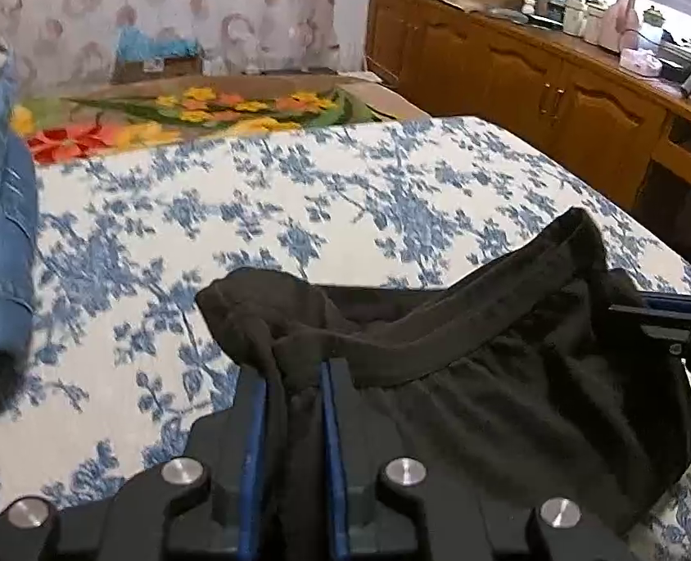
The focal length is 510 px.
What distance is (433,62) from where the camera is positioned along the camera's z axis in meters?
1.904

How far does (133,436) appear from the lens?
0.661 ft

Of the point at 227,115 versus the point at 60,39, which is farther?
the point at 60,39

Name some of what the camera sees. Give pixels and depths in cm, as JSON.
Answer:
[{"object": "blue floral cover", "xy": [303, 208], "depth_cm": 36.4}]

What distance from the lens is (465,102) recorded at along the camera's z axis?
1.804m

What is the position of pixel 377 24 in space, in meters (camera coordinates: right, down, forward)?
(0.170, -1.203, 2.158)

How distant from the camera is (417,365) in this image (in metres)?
0.165

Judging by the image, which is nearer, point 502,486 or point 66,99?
point 502,486

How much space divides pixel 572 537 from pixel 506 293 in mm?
142

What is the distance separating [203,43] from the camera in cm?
189.7

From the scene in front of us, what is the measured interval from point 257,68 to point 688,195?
1.796 meters

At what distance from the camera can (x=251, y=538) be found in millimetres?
68

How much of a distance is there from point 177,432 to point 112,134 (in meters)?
1.039

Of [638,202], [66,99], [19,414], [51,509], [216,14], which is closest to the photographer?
[51,509]

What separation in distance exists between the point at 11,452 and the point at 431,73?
204.7 cm

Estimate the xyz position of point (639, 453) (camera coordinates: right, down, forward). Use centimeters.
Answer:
(12.8, 7.6, 18.2)

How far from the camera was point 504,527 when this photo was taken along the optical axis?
7.3 centimetres

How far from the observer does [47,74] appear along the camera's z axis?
1647mm
